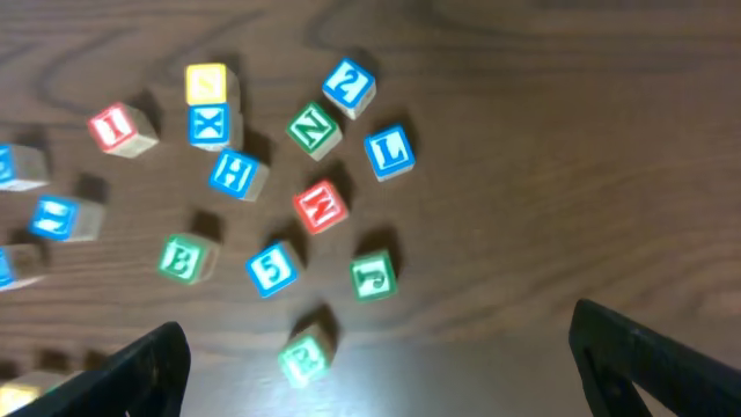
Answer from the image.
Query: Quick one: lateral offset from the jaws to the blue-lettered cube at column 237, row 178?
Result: 9.7 cm left
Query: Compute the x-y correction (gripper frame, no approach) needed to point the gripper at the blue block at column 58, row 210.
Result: 23.8 cm left, then 5.0 cm down
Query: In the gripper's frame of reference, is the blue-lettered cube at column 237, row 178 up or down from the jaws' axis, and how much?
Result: 2.6 cm down
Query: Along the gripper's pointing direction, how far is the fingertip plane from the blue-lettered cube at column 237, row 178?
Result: 19.0 cm
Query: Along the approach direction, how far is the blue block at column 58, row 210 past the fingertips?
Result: 18.5 cm
